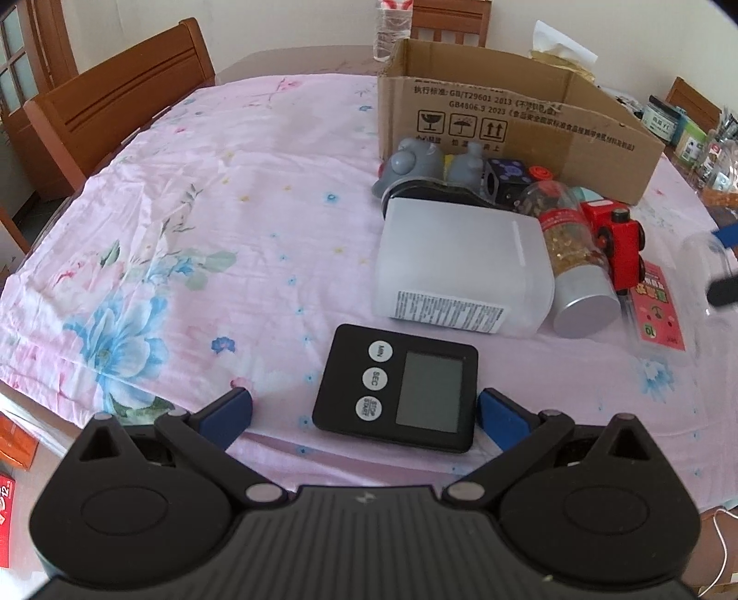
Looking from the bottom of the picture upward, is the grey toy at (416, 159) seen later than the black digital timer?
yes
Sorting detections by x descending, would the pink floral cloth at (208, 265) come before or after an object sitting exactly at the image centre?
after
